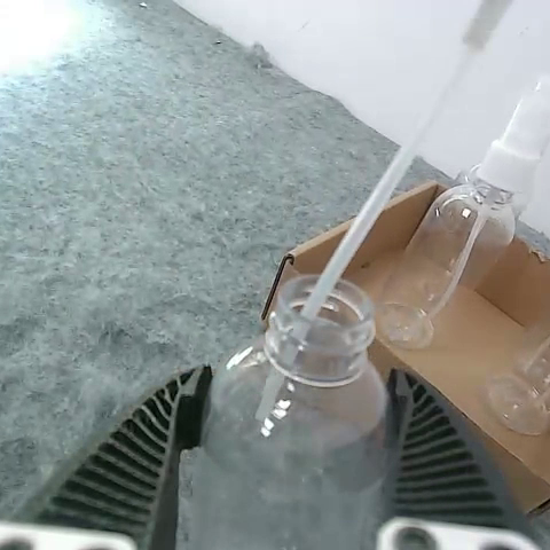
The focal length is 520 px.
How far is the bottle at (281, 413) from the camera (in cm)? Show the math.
Actual size ≈ 4.1 cm
Edges: (205, 413), (386, 413)
Size in the image = 386 − 205 = 181 px
Distance = focal length × actual size / size in the image = 520 × 4.1 / 181 = 11.8 cm
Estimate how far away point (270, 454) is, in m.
0.11
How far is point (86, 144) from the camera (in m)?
0.36
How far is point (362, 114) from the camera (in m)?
0.48
